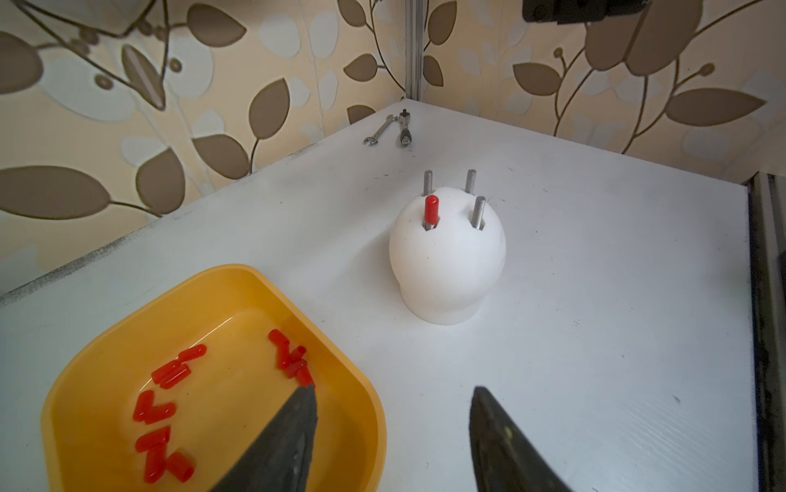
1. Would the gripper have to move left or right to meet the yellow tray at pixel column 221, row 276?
left
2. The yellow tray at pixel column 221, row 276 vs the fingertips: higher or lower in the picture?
higher
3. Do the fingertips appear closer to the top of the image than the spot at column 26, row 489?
yes
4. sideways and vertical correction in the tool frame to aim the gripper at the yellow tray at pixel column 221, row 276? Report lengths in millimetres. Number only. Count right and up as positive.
(-176, -67)
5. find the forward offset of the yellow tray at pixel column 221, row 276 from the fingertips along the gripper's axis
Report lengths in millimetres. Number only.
176
